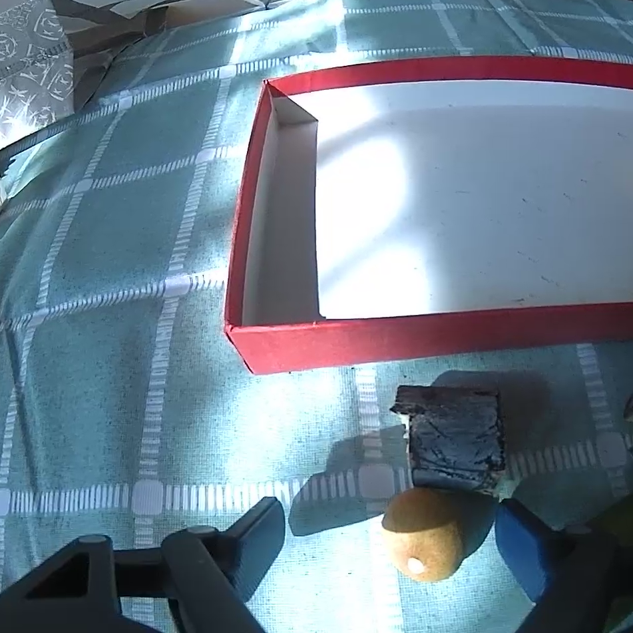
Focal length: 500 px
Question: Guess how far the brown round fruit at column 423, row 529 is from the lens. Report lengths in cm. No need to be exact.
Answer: 14 centimetres.

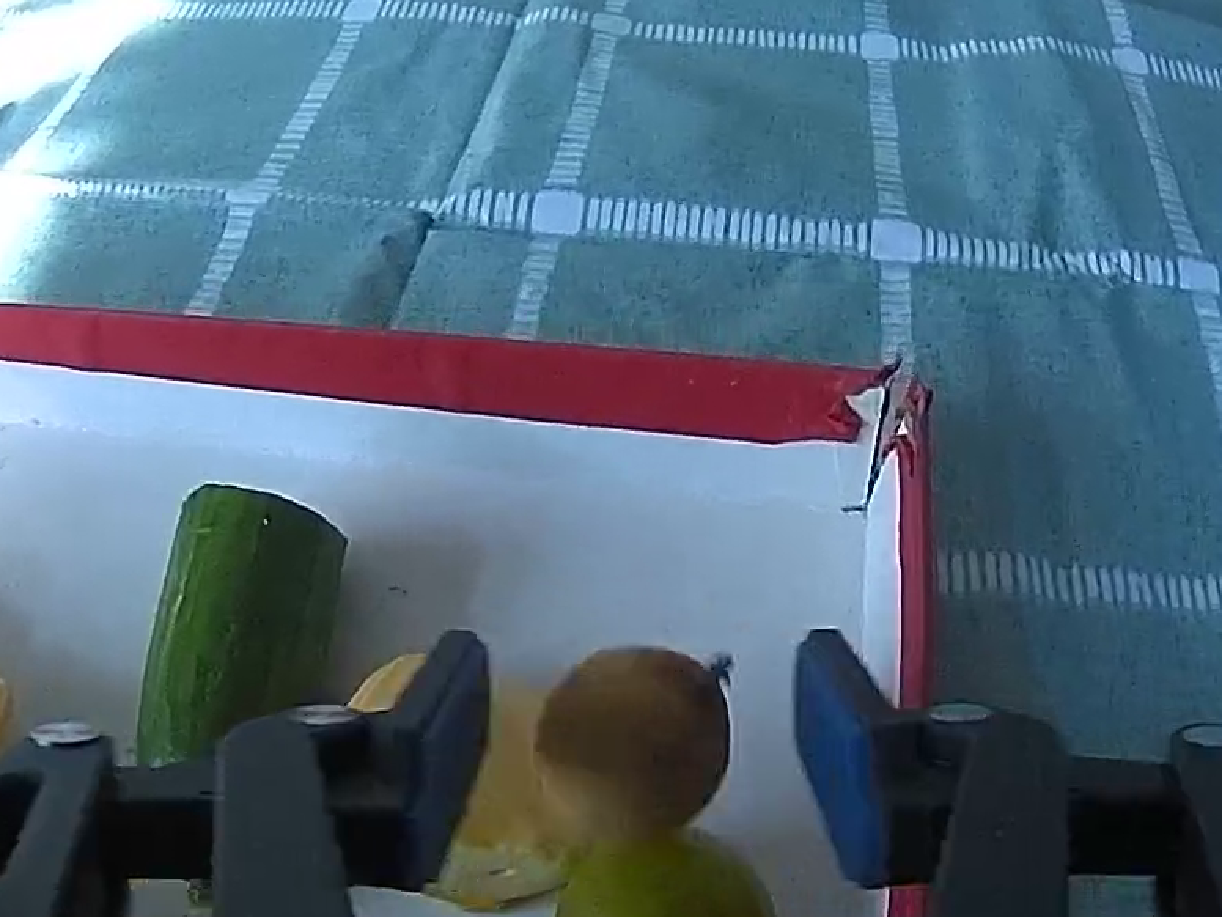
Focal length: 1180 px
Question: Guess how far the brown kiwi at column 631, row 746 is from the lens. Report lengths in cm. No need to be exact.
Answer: 13 centimetres.

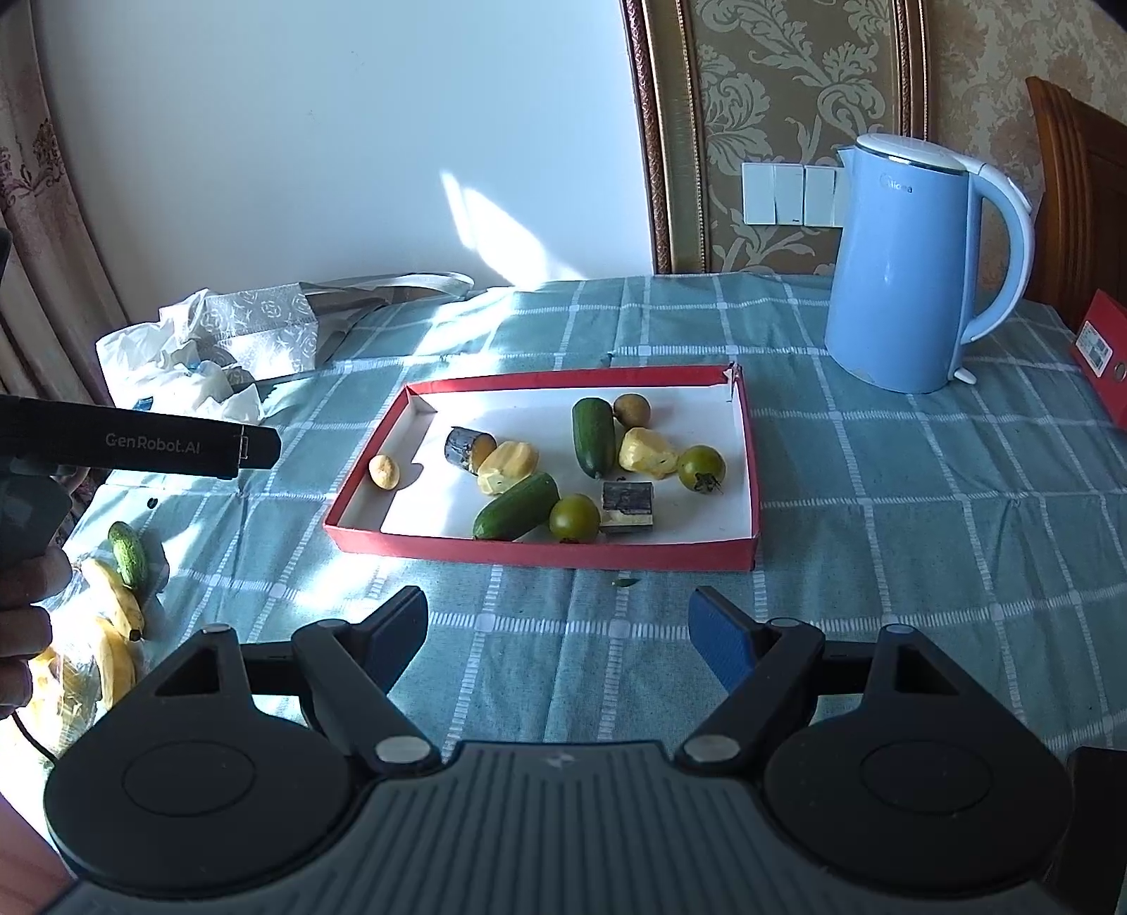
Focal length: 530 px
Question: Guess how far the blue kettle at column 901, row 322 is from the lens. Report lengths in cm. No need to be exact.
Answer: 39 centimetres.

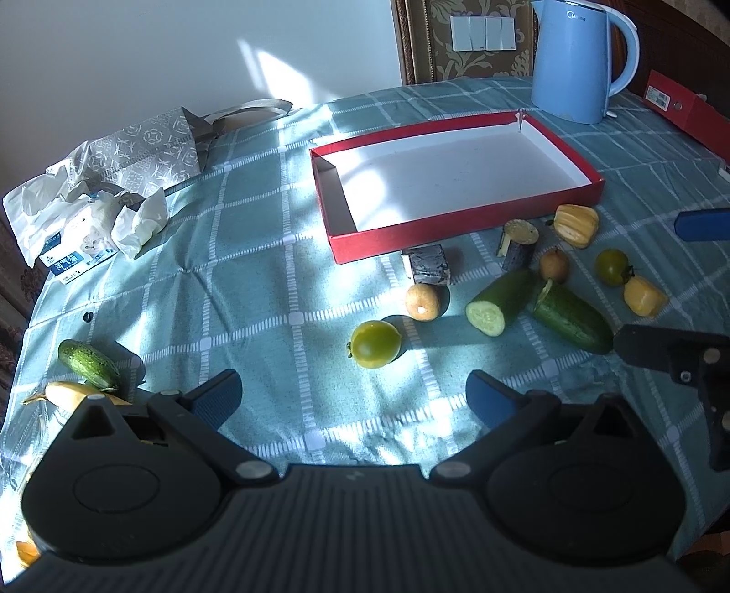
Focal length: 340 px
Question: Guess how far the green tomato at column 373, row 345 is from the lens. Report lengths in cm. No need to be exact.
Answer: 23 centimetres.

